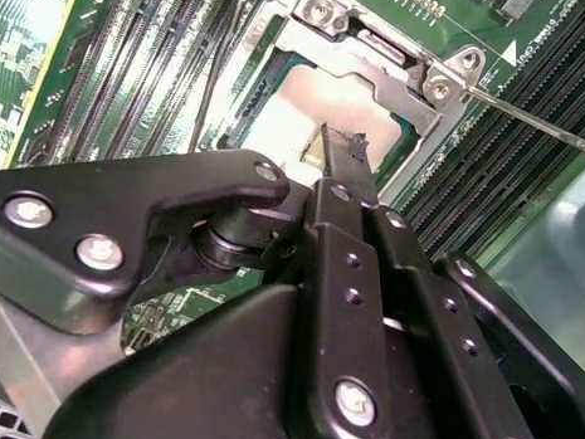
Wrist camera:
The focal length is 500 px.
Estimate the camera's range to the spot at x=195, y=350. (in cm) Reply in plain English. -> Around 6.9 centimetres.
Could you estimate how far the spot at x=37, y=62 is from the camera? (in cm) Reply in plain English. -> Somewhere near 15.4 centimetres.
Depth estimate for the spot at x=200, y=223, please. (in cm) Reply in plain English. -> I'd say 11.0 centimetres.
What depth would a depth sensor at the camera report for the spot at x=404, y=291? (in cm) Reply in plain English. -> 10.0 centimetres, roughly.
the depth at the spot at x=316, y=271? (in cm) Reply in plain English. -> The camera is 8.7 centimetres from the spot at x=316, y=271.
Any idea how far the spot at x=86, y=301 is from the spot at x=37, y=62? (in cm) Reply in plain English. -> My estimate is 11.9 centimetres.
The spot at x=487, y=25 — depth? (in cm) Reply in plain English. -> Its depth is about 15.1 centimetres.
